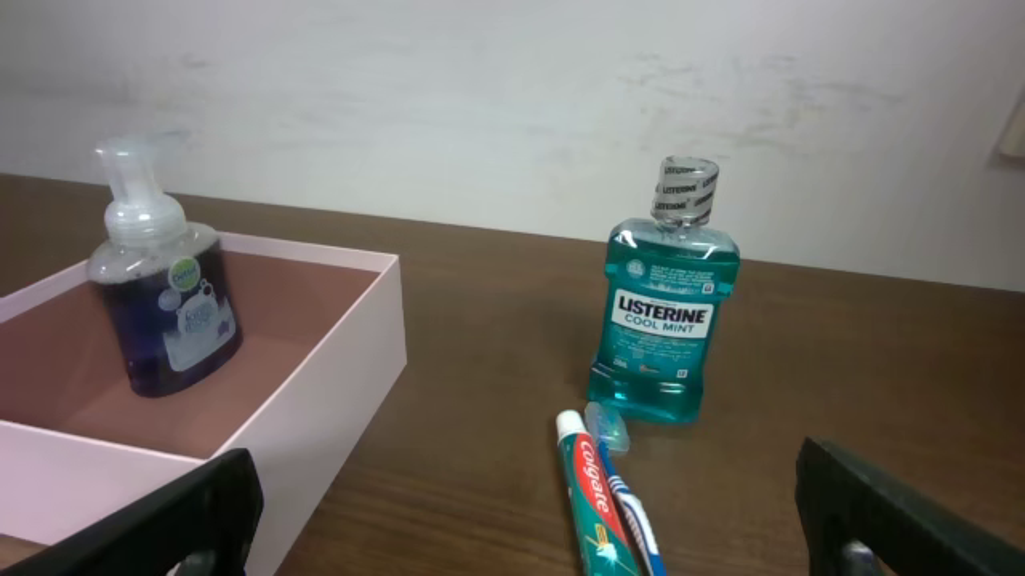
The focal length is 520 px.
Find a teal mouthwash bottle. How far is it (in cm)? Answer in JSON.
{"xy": [675, 258], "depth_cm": 29.7}
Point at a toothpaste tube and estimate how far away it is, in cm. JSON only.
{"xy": [596, 519], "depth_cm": 26.6}
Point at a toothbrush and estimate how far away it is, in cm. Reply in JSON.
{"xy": [628, 501], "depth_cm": 28.0}
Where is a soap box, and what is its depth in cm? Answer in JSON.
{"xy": [98, 442], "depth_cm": 20.3}
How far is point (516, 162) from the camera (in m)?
0.603
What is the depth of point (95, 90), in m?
0.674
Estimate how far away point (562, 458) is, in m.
0.310
